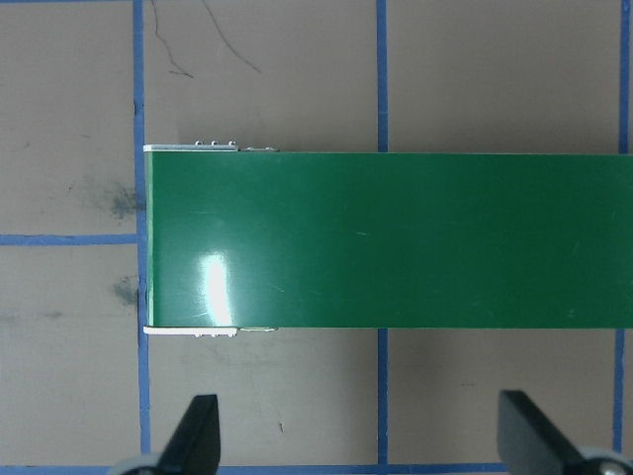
pixel (199, 188) range from camera = 39 centimetres
3D distance between pixel (100, 230) and pixel (202, 93) = 17 centimetres
depth reading for pixel (603, 89) = 46 centimetres
depth to pixel (567, 284) = 39 centimetres
pixel (202, 93) camera distance = 46 centimetres
